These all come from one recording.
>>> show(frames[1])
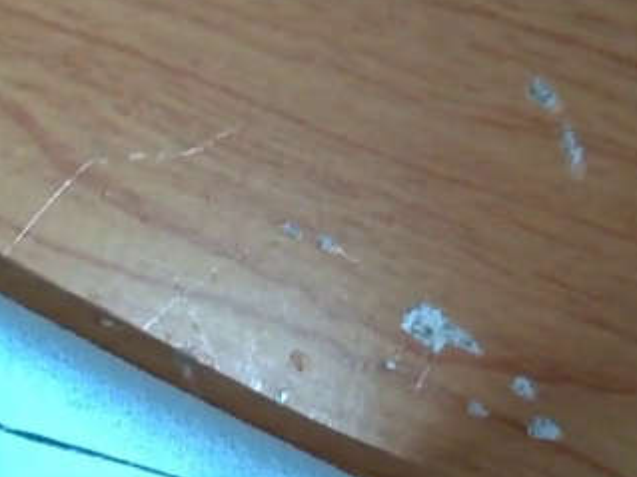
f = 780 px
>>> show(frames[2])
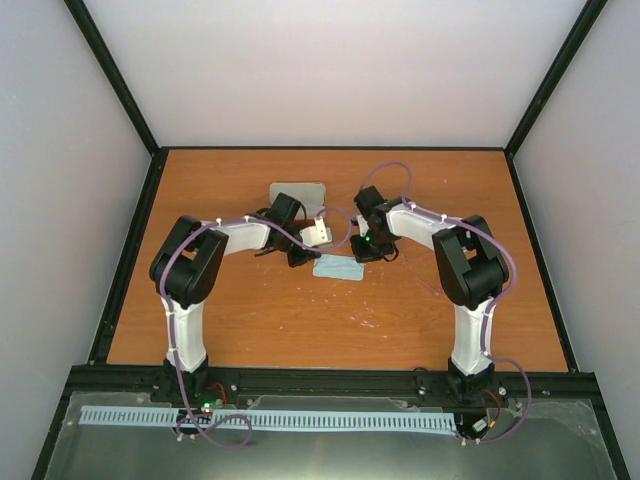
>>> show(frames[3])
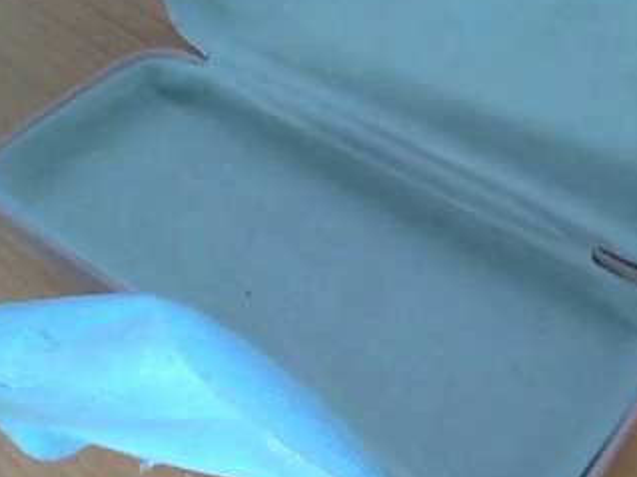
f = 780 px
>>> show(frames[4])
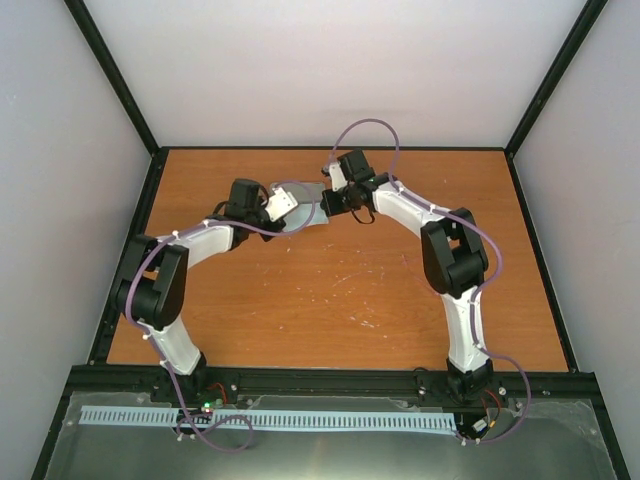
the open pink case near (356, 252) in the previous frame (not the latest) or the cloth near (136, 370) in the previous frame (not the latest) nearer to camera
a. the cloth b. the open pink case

a.

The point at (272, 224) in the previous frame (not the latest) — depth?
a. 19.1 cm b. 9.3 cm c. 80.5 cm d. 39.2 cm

a.

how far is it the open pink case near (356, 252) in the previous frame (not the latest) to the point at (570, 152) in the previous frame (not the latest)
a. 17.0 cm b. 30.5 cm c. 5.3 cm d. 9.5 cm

c.

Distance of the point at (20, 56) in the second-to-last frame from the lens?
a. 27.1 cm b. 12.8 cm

a.

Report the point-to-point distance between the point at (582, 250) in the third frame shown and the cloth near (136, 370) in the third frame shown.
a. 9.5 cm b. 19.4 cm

a.

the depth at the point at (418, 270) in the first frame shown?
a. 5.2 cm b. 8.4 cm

b.

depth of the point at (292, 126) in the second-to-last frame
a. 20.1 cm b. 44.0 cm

a.

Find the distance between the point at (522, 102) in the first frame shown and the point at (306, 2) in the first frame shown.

2.4 cm

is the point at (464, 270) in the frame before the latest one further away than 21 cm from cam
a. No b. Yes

a.

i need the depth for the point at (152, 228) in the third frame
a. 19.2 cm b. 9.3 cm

a.

